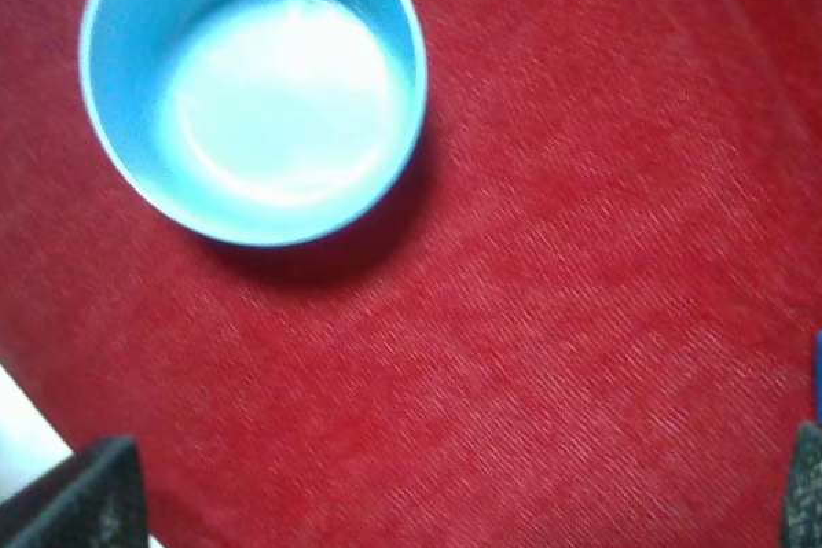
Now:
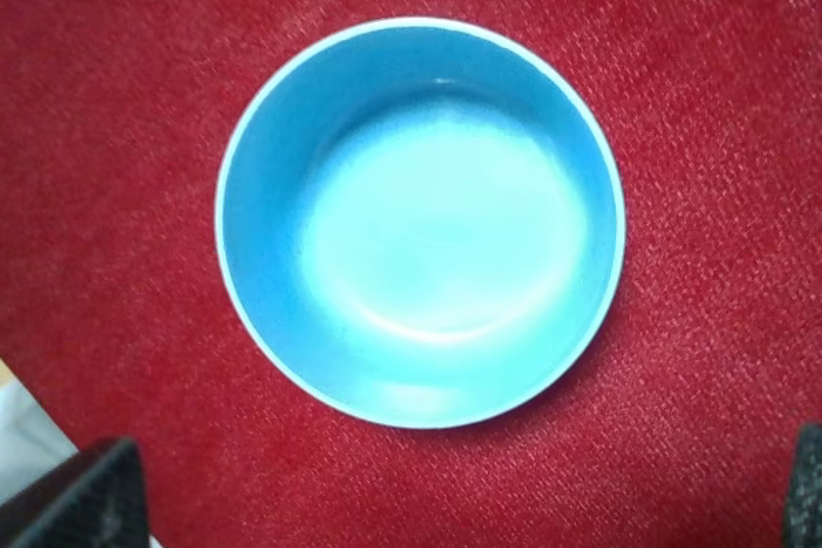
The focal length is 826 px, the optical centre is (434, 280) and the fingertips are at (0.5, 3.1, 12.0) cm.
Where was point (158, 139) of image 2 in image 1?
[36, 21]
